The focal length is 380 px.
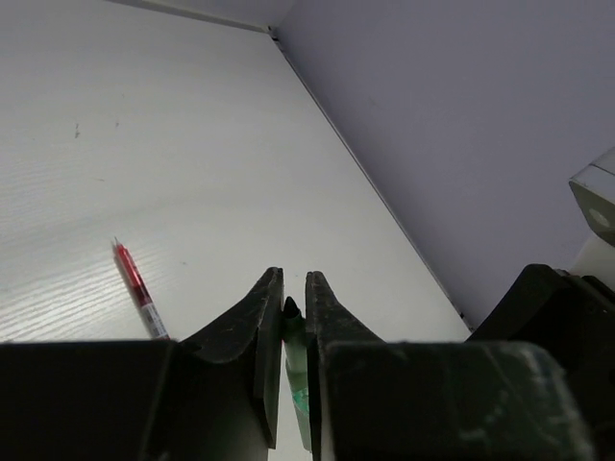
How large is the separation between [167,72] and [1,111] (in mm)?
205

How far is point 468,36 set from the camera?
59.4 cm

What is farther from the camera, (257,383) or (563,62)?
(563,62)

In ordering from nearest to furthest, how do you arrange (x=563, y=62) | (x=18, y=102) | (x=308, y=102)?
(x=18, y=102) < (x=563, y=62) < (x=308, y=102)

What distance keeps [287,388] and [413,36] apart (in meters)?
0.671

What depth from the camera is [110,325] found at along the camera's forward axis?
0.286 meters

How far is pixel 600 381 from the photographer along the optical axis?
5.45 inches

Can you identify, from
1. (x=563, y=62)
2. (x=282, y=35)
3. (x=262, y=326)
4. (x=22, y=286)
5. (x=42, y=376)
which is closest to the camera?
(x=42, y=376)

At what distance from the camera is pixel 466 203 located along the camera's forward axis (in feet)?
2.190

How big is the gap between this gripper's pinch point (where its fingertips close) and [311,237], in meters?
0.353

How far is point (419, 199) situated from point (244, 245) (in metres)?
0.413

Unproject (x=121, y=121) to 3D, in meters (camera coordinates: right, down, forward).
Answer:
(-0.194, -0.118, 0.384)

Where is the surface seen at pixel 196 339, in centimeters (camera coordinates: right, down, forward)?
(-2.5, 2.2, 8.1)

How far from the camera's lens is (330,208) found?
0.564 meters

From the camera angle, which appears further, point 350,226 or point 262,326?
point 350,226

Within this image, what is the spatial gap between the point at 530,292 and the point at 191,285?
0.276m

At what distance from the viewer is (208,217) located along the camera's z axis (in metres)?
0.400

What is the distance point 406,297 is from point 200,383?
57.4 cm

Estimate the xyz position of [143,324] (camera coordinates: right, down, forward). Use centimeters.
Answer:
(-13.5, 7.1, 30.3)

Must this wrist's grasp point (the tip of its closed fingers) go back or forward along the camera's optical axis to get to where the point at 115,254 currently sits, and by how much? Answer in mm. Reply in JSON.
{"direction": "forward", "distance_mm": 165}

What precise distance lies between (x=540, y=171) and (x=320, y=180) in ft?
1.156

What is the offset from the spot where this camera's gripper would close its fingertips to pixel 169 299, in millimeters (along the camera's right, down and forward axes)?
(-117, 39, 178)

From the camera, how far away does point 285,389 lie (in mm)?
123

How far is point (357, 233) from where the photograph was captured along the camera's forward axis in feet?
1.905

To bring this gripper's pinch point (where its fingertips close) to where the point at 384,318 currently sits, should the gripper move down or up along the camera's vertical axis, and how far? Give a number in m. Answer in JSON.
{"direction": "down", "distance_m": 0.099}

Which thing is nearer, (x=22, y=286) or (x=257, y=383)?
(x=257, y=383)

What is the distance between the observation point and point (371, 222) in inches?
24.66
